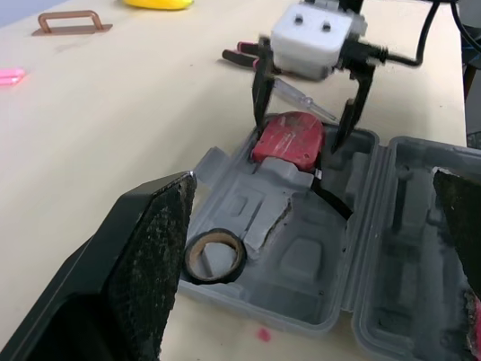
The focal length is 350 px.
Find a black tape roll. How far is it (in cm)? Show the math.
Pixel: (221, 235)
Endpoints: (215, 228), (215, 283)
Apparent size = 283 − 228 = 55 px
True size ≈ 4.0 cm
Depth = focal length × true size / apparent size = 350 × 4.0 / 55 = 25.5 cm
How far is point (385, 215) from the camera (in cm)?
26.7
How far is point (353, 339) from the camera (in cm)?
21.2
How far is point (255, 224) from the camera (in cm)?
27.0
